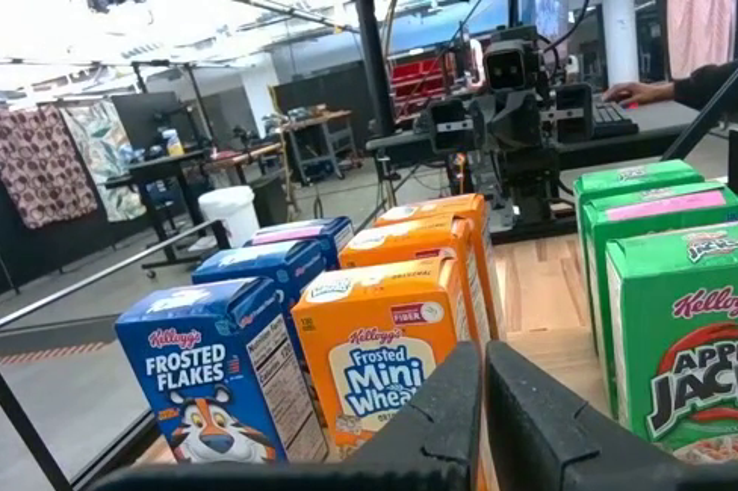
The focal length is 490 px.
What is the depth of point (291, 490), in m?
0.035
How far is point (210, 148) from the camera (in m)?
4.087
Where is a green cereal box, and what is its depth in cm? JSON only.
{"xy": [723, 287], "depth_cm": 17.5}
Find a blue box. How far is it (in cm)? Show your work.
Position in the image: (201, 334)
Edge pixels: (151, 404), (295, 358)
Apparent size = √((295 − 151)² + (404 − 358)²) = 151 px
Actual size ≈ 8.0 cm
Distance = focal length × actual size ÷ apparent size = 490 × 8.0 ÷ 151 = 26.0 cm
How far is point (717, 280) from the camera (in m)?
0.175
